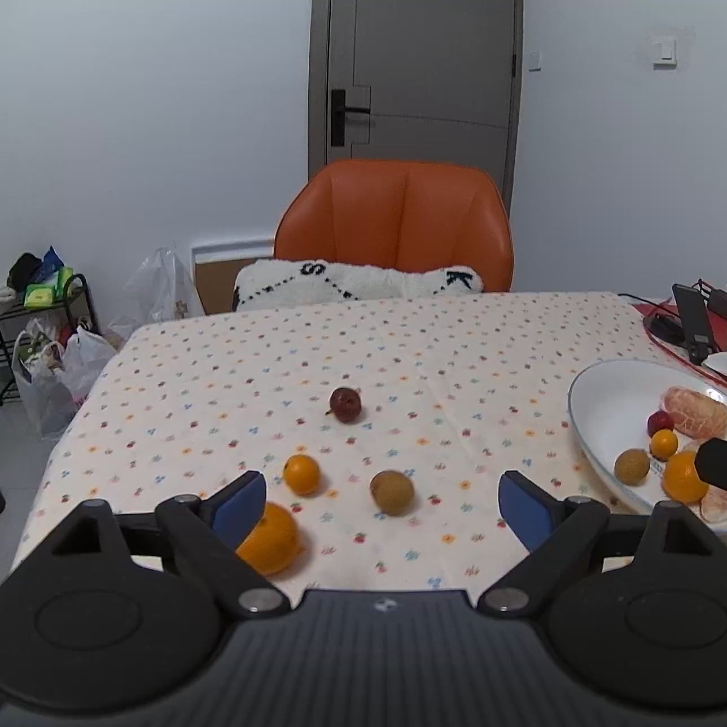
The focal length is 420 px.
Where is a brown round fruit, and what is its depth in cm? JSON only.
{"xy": [391, 493], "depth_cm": 24.0}
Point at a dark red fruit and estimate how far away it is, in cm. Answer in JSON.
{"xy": [345, 404], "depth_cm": 31.3}
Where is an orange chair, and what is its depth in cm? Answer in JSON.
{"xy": [394, 225], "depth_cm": 81.5}
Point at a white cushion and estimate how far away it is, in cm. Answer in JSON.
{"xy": [357, 285], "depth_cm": 74.4}
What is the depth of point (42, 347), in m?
1.191
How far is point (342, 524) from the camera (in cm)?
24.0
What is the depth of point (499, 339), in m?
0.446
